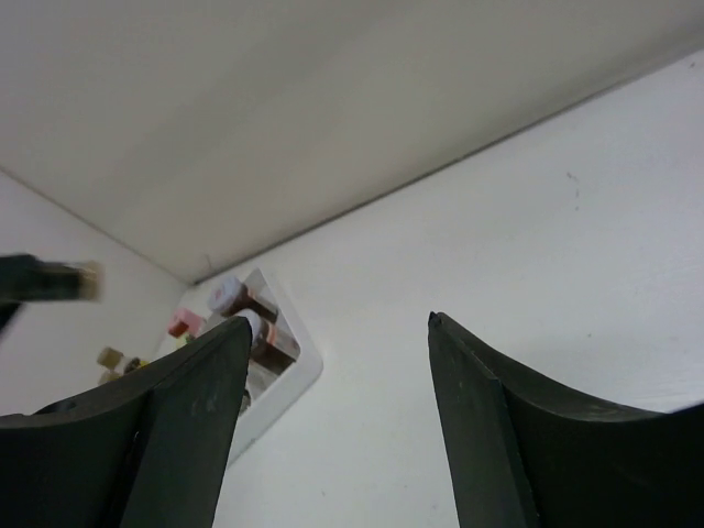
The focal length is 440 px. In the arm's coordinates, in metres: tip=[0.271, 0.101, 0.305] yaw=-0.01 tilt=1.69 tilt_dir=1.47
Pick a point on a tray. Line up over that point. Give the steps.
Tray: at (303, 367)
Going straight down, the gripper lands: below the image
Error right in the image ≈ -0.254 m
Error up in the image ≈ 0.225 m
Image right, in the arm's axes = (cos(yaw), sin(yaw)) = (cos(-0.01), sin(-0.01)) = (1.000, -0.010)
Image up, in the arm's axes = (-sin(yaw), cos(yaw)) = (0.010, 1.000)
Move = error right · image right + error up · image up = -0.254 · (1.000, -0.010) + 0.225 · (0.010, 1.000) = (-0.252, 0.228) m
New position = tip + move = (0.271, 0.101) + (-0.252, 0.228) = (0.019, 0.329) m
Distance to move = √((-0.252)² + 0.228²) = 0.340 m
Lined up before the move (within 0.02 m)? 0.340 ≥ 0.02, so no
